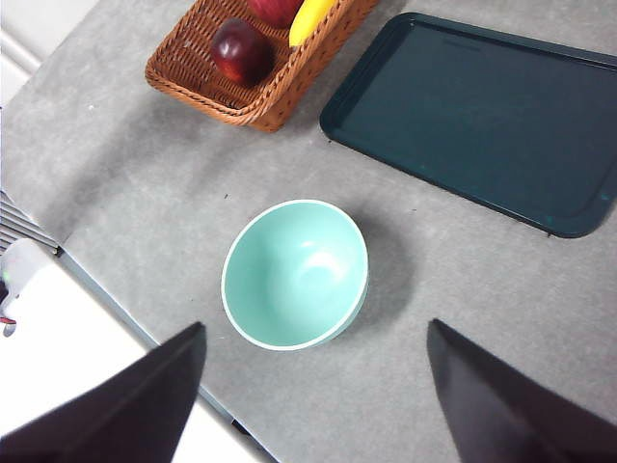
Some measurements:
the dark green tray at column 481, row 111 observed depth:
15.2 in
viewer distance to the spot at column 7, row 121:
26.5 in
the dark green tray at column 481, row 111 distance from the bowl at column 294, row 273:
8.6 in
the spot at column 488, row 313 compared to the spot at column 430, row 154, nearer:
The spot at column 488, row 313
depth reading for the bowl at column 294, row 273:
15.1 in
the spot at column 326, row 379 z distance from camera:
13.5 in
